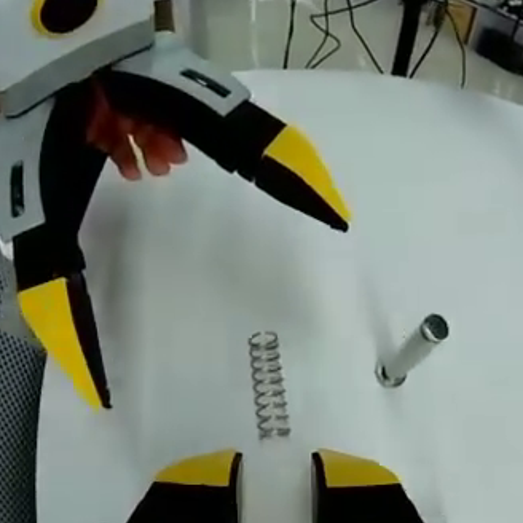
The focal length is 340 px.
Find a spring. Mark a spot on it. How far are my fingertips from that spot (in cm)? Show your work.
Where the fingertips would meet: pixel (275, 461), depth ≈ 12.5 cm
Spring: pixel (263, 343), depth ≈ 18.0 cm
Forward = object depth - fingertip depth = 18.0 - 12.5 = 5.5 cm
Right of the fingertips ≈ -0.5 cm
Down from the fingertips ≈ -4.2 cm
Straight-line distance = √(forward² + right² + down²) = √(5.5² + (-0.5)² + (-4.2)²) = 6.9 cm
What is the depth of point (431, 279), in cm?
20.0
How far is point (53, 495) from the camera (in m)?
0.134
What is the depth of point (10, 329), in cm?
17.2
